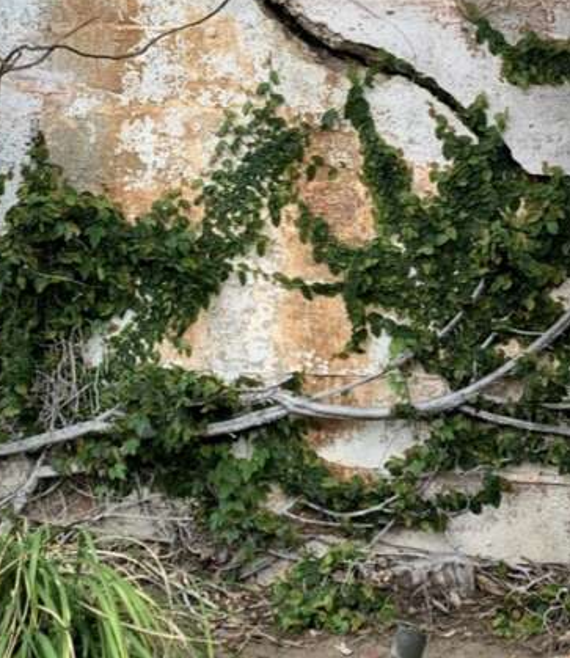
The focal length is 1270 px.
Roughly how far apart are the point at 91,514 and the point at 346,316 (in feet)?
3.27

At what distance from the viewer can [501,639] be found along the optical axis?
3363 mm

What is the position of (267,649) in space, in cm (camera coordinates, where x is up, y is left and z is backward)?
(-85, 5, -337)

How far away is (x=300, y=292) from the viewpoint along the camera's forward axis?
392 cm

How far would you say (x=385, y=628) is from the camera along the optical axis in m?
3.50

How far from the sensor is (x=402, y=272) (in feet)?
12.7

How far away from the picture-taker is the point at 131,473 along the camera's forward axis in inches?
154

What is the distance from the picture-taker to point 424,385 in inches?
152

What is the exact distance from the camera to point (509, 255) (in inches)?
148

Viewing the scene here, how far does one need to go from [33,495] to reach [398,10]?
6.17ft

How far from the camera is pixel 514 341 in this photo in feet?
12.5

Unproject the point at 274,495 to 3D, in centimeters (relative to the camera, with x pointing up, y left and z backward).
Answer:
(-51, 3, -388)

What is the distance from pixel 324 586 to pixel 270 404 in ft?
1.92

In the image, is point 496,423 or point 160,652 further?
point 496,423

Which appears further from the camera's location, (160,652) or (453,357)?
(453,357)

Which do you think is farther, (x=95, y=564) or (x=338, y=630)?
(x=338, y=630)

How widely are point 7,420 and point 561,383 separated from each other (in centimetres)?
170

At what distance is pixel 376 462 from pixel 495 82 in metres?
1.21

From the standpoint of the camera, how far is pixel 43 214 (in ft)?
12.8

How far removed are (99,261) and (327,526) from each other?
42.3 inches

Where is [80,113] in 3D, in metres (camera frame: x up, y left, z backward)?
(0.69, 0.66, -4.05)
